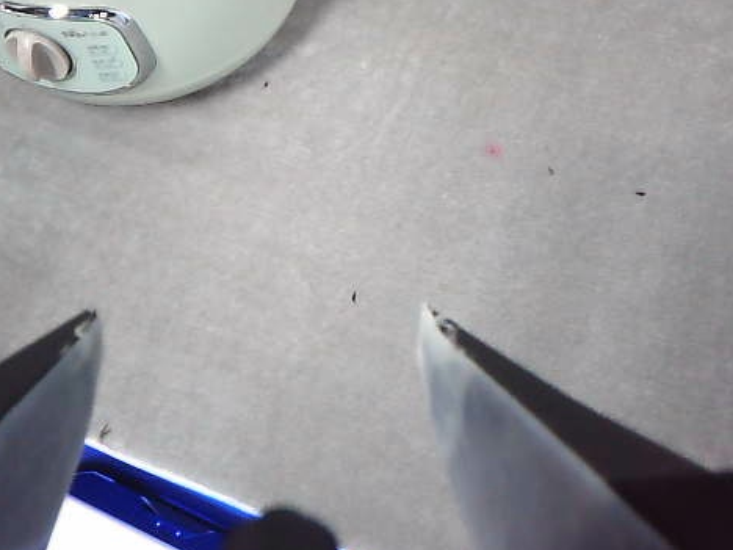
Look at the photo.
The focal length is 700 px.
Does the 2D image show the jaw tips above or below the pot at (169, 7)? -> below
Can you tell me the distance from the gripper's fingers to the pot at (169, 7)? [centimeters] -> 29.7 centimetres
